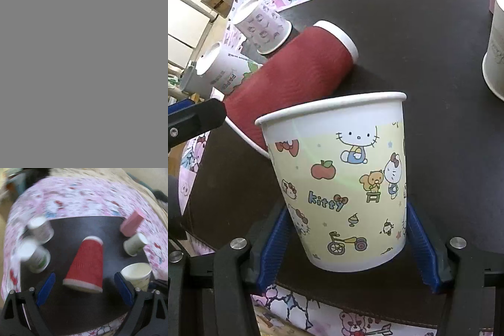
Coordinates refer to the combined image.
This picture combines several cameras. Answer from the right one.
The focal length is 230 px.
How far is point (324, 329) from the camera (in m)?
0.17
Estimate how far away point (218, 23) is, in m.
2.07
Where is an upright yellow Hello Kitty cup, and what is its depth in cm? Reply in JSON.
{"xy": [343, 180], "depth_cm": 8.2}
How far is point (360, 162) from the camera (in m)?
0.08
